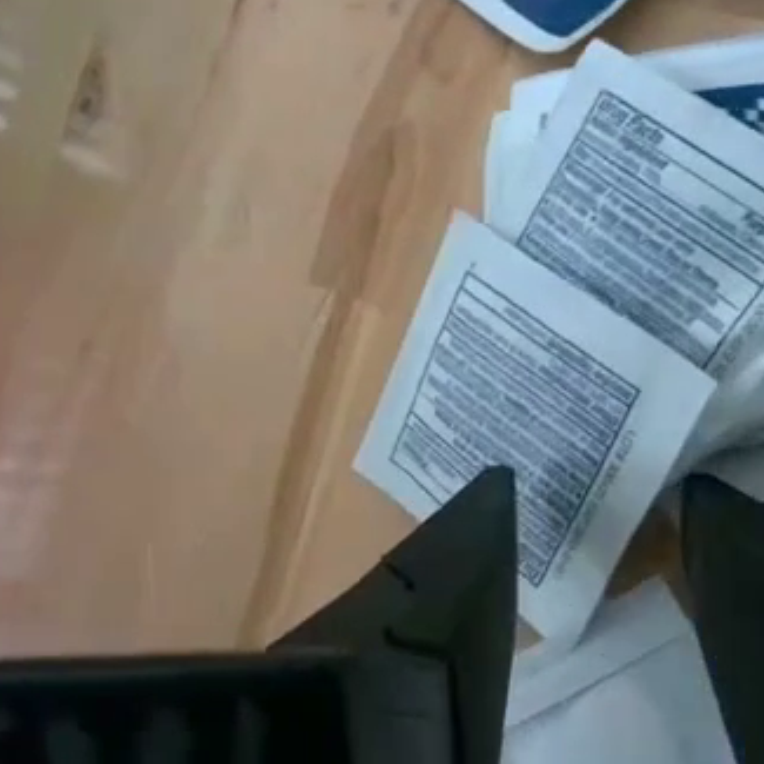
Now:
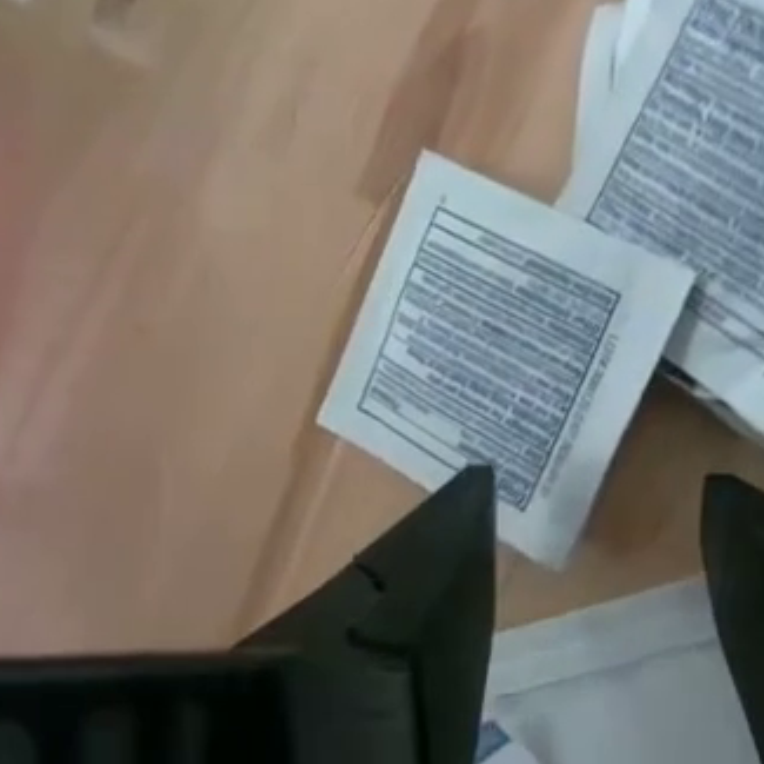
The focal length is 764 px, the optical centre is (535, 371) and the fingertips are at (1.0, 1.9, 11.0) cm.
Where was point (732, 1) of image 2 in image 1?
[627, 104]
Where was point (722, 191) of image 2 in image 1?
[611, 275]
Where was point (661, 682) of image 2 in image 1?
[624, 701]
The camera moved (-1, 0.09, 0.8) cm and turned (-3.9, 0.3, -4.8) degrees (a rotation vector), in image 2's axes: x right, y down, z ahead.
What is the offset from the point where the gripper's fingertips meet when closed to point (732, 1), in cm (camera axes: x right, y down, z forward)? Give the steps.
In image 1: (627, 104)
Lens distortion: small
Corrected for the turn = (627, 104) rotated by (3.9, -0.3, 4.8) degrees = (650, 53)
Disparity in x = 650 - 732 = -82 px
Pixels from centre = 650 - 535 = 115 px
Depth = (focal length · move right - pixels from centre · move ahead) / disparity = (764 · (-1) - 115 · 0.8) / (-82) = (-764 - 92) / (-82) = -856 / (-82) = 10.4 cm
Right of the camera = (x - centre x) · depth / focal length = (732 - 535) · 10.4 / 764 = 2.7 cm
Down from the camera = (y - centre y) · depth / focal length = (1 - 371) · 10.4 / 764 = -5.0 cm
Offset = (right, down, depth) - fingertips = (2.7, -5.0, 10.4) - (1.0, 1.9, 11.0) = (1.7, -6.9, -0.6) cm
Would closing now pinch that exact spot? no
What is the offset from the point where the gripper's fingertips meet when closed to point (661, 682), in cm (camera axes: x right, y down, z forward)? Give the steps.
In image 1: (624, 701)
Lens distortion: small
Corrected for the turn = (624, 701) rotated by (3.9, -0.3, 4.8) degrees = (593, 647)
Disparity in x = 593 - 661 = -68 px
Pixels from centre = 593 - 535 = 58 px
Depth = (focal length · move right - pixels from centre · move ahead) / disparity = (764 · (-1) - 58 · 0.8) / (-68) = (-764 - 46.4) / (-68) = -810.4 / (-68) = 11.9 cm
Right of the camera = (x - centre x) · depth / focal length = (661 - 535) · 11.9 / 764 = 2.0 cm
Down from the camera = (y - centre y) · depth / focal length = (682 - 371) · 11.9 / 764 = 4.8 cm
Offset = (right, down, depth) - fingertips = (2.0, 4.8, 11.9) - (1.0, 1.9, 11.0) = (1.0, 2.9, 0.9) cm
Would closing now pinch that exact spot? no
